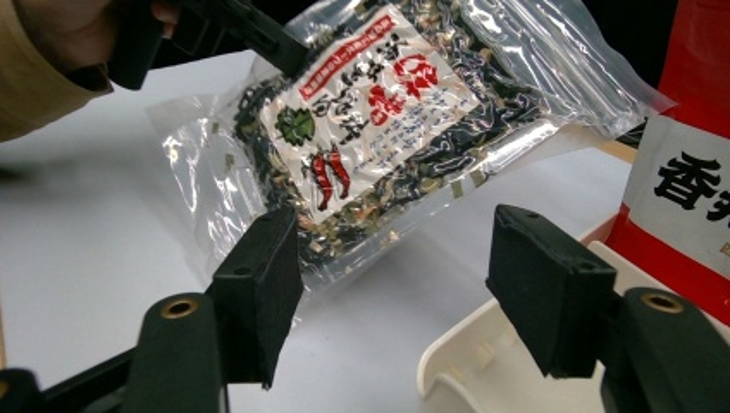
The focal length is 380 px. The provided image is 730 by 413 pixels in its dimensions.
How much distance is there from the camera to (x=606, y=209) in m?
0.327

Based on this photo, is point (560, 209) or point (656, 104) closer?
point (656, 104)

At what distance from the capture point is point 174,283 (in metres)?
0.257

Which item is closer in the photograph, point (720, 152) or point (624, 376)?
point (624, 376)

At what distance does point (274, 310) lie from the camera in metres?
0.078

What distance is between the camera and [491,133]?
20.5 cm

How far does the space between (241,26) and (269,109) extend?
5.6cm

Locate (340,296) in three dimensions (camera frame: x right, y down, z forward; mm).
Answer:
(-16, 61, 252)

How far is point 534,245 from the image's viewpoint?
0.080m

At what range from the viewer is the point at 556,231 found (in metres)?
0.083

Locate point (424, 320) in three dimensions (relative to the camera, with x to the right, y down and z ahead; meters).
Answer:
(0.038, 0.073, 0.239)

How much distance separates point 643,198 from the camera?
21.4 cm

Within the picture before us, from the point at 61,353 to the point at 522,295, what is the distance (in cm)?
26.1

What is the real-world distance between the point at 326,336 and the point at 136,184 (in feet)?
0.759

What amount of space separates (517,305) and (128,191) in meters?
0.344

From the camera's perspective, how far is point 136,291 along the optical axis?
0.251 meters

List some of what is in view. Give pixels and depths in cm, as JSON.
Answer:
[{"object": "bag", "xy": [379, 110], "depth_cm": 23.3}]

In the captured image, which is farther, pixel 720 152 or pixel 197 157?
pixel 197 157
